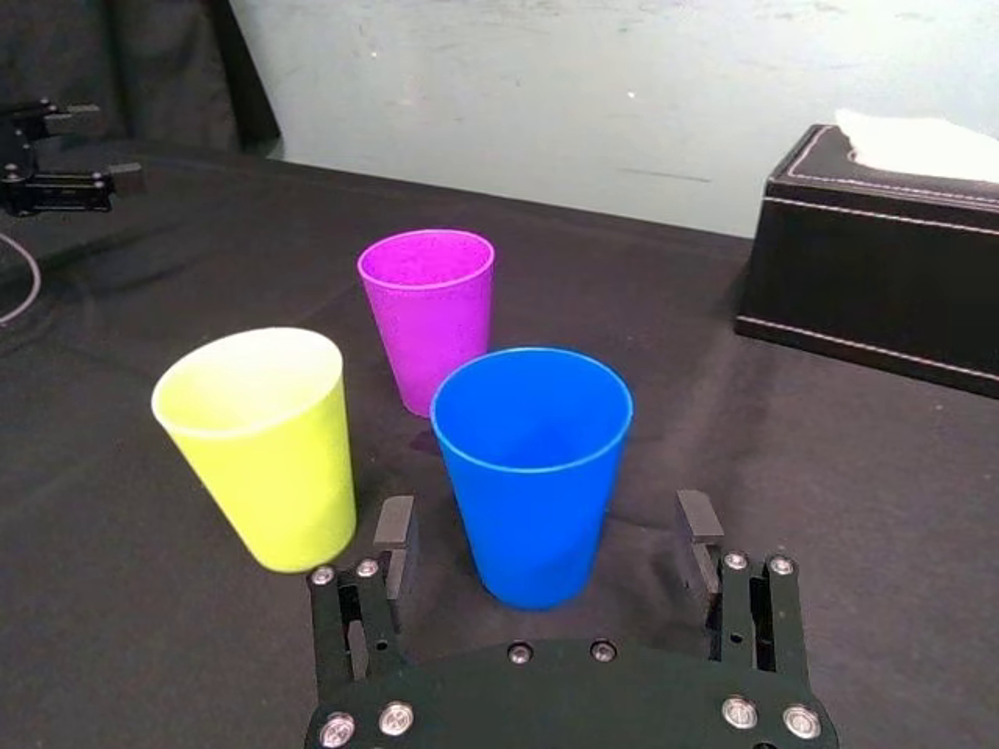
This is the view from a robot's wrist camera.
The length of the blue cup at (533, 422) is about 0.089 meters.
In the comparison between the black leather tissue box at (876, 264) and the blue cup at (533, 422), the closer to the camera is the blue cup.
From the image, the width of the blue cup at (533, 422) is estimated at 0.054 meters.
